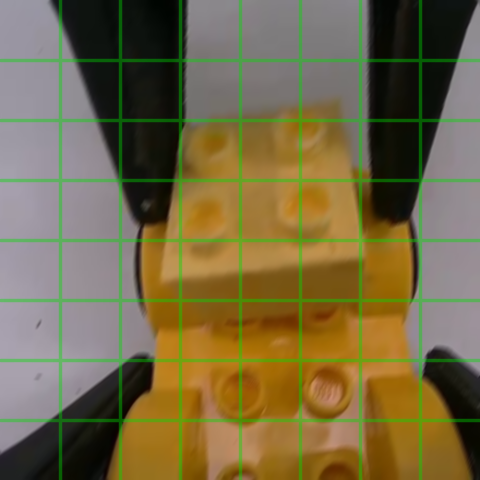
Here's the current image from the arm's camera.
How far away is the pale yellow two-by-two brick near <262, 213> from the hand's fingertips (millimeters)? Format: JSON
{"value_mm": 43}
